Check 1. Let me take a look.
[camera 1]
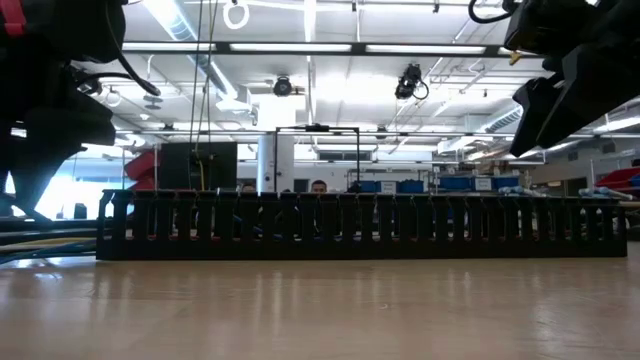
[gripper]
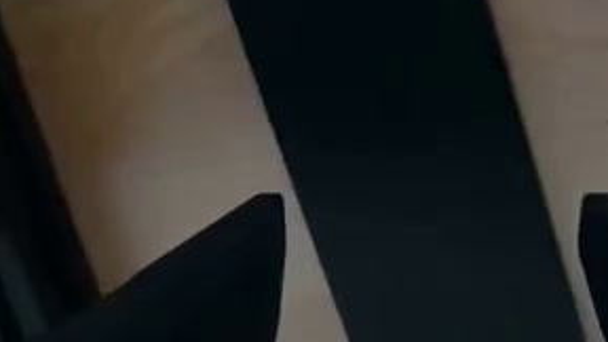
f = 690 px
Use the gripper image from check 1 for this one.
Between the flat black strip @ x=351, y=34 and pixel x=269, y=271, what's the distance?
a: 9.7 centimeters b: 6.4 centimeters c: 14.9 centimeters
b: 6.4 centimeters
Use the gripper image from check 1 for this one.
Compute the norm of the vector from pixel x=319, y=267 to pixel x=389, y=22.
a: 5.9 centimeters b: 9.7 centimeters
a: 5.9 centimeters
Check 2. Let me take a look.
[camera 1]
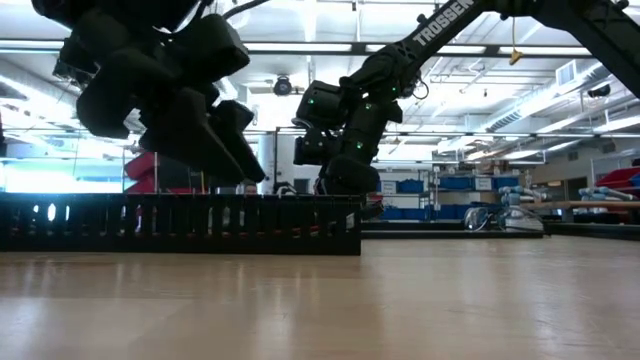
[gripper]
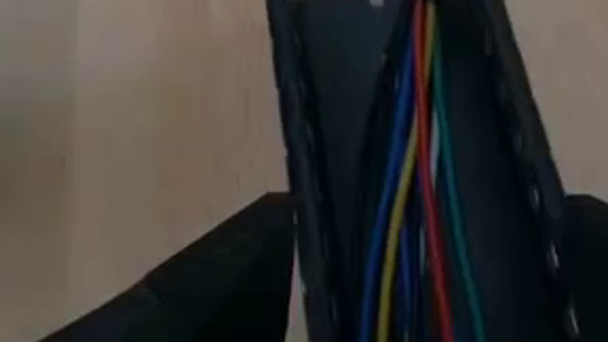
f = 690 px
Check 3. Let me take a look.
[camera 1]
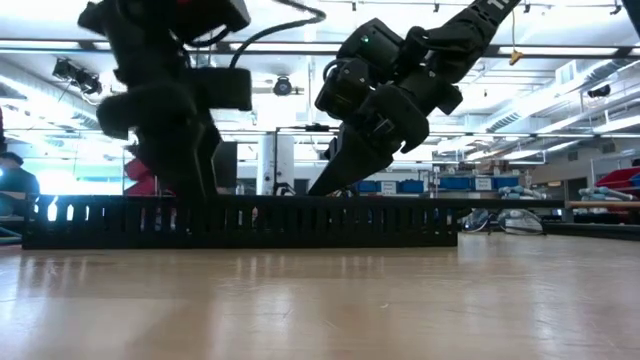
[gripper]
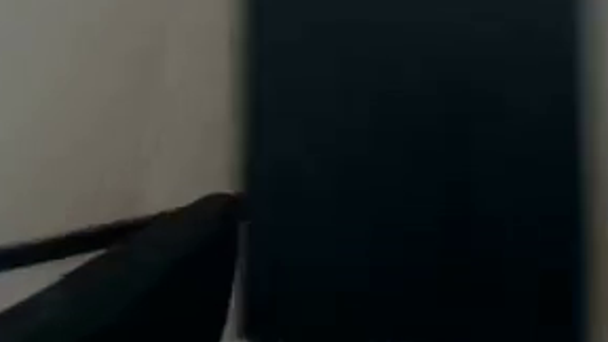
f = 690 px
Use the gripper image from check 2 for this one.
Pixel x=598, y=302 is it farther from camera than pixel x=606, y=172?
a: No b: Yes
a: No
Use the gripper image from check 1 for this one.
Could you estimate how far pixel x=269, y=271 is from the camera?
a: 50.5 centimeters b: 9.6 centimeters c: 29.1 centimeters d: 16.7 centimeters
b: 9.6 centimeters
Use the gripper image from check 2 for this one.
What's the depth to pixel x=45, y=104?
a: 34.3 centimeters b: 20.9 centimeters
b: 20.9 centimeters
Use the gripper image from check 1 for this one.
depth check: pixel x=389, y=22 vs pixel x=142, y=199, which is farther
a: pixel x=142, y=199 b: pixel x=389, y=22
a: pixel x=142, y=199
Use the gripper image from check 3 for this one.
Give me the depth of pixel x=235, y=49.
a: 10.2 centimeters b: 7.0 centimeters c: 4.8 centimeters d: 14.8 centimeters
d: 14.8 centimeters
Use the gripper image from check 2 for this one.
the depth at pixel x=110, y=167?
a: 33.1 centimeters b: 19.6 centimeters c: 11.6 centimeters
b: 19.6 centimeters
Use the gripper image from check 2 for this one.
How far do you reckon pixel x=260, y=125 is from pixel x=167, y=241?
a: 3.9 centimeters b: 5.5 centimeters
a: 3.9 centimeters
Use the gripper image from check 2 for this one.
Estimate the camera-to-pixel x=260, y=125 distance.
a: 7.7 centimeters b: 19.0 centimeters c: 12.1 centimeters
b: 19.0 centimeters
